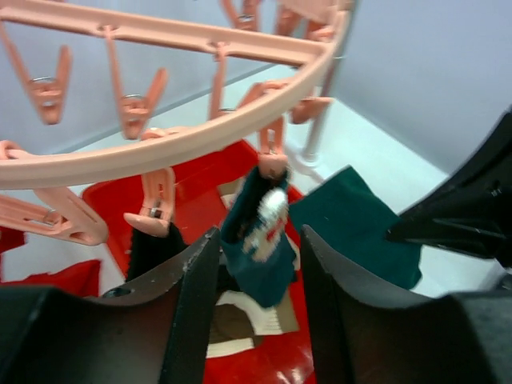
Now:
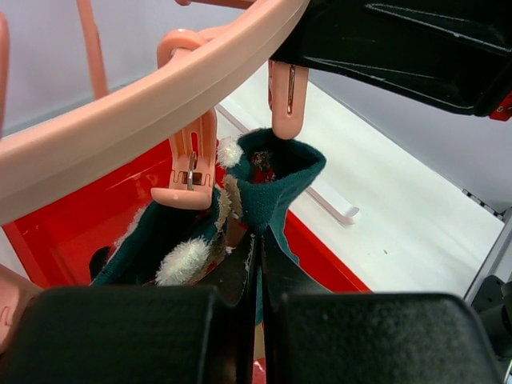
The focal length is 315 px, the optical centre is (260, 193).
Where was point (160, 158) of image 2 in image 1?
[205, 165]
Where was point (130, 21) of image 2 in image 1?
[182, 50]
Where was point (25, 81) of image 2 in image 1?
[99, 102]
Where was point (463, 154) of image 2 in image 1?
hidden
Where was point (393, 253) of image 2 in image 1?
hidden
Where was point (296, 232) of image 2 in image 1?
hidden
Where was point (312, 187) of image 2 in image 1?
hidden
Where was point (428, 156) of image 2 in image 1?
[448, 165]
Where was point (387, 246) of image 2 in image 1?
hidden
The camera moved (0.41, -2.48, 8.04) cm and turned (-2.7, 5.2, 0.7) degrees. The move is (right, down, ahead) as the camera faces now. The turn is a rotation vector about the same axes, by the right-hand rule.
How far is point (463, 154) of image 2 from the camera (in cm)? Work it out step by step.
Same point in image 1: hidden, so can't triangulate
Depth ≈ 64.0 cm
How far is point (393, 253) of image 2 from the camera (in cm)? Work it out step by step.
Same point in image 1: hidden, so can't triangulate
Depth ≈ 51.3 cm
